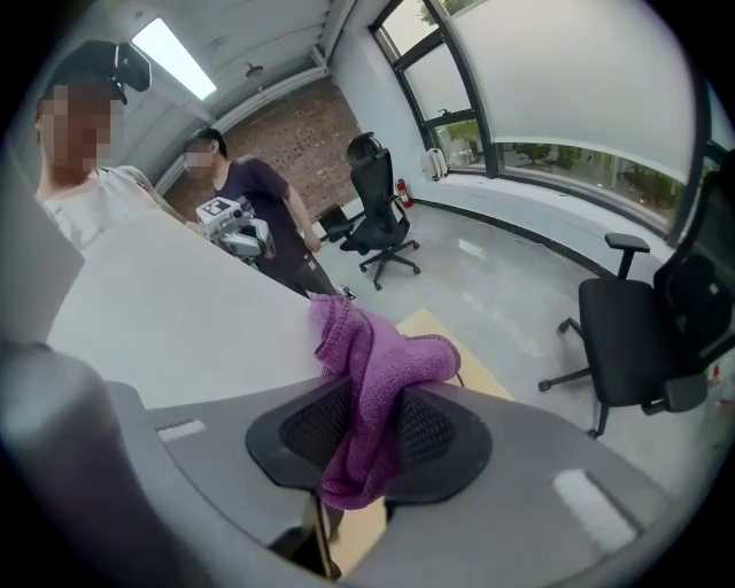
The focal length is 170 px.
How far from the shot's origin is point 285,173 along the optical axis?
2.327 meters

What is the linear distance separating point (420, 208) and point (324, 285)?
2.016 meters

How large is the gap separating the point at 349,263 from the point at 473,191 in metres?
1.620

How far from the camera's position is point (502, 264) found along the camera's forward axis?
1203 millimetres

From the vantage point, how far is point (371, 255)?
202.6cm

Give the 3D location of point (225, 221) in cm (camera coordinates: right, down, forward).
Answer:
(-29.4, -13.8, 28.0)

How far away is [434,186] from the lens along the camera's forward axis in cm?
196.0

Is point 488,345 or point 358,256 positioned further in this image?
point 358,256

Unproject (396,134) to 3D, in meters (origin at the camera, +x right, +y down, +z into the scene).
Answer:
(0.357, -2.063, 1.861)

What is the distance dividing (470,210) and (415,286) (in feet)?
3.798

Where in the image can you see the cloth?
(385,369)

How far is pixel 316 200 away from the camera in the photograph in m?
2.742

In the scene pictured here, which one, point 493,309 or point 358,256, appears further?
point 358,256

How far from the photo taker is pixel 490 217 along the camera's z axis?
148.9 cm

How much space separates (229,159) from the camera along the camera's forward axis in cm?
185.3

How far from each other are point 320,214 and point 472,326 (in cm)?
289.6

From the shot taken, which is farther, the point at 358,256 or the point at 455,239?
the point at 358,256

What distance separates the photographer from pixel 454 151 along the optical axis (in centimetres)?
168.5
